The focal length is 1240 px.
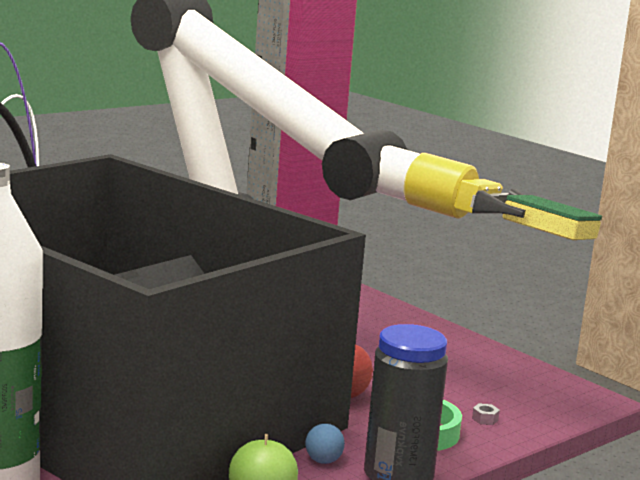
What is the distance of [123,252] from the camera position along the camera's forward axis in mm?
1523

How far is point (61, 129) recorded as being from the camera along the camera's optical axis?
590.0cm

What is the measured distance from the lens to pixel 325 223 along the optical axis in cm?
131.0

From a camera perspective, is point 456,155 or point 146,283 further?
point 456,155

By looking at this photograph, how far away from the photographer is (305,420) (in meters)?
1.284

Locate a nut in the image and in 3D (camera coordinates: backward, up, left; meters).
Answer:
(485, 414), at (-1.380, -0.193, -0.183)

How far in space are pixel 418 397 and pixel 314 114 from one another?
18.19 inches

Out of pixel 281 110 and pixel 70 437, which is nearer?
pixel 70 437

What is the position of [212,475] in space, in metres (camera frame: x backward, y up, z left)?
(-1.189, -0.225, 0.103)

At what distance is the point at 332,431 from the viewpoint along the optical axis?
1252mm

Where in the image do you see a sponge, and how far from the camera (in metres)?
(555, 217), 1.353 metres

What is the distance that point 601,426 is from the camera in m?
1.408

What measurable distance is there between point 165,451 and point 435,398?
0.264 m

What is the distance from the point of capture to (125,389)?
1.103 m

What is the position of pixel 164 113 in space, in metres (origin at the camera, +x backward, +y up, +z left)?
(-6.429, 0.654, 0.804)

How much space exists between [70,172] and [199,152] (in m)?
0.226

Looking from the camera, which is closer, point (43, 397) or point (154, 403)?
point (154, 403)

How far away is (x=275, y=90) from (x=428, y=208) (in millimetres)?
254

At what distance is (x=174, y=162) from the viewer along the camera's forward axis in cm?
546.3
